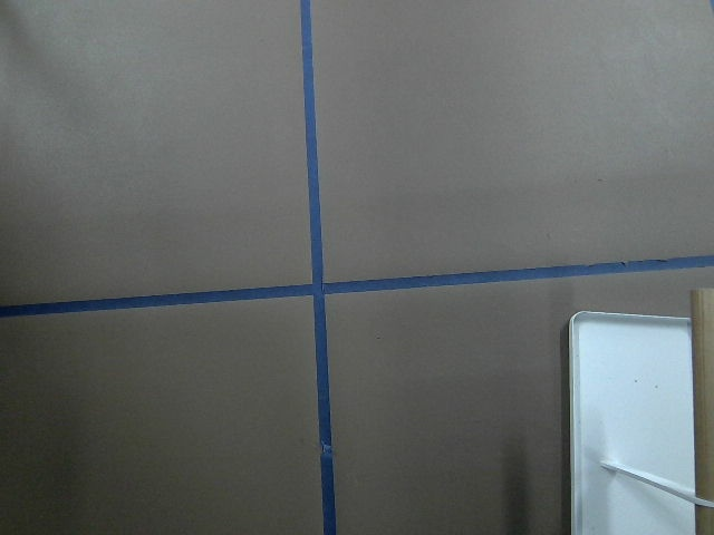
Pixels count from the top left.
Depth estimate for point (351, 411), please. Give it in centimetres. Reply in plain English.
I'd say 43.1 centimetres.
dist point (687, 83) to point (427, 477), in centimetres? Reply in plain English.
~43.0 centimetres
Say the depth of point (656, 457). Give it in centimetres. Reply in plain English.
That's 41.2 centimetres.
Which is the more faraway one, point (687, 83) or point (427, 477)? Reply in plain English.
I'd go with point (687, 83).
Not the pixel distance, the real one: how far is point (656, 457) from point (351, 411), in centimetres? Reply in plain English.
About 24.6 centimetres apart.
Can you tell if point (636, 252) is more than 95 centimetres away from the camera?
No
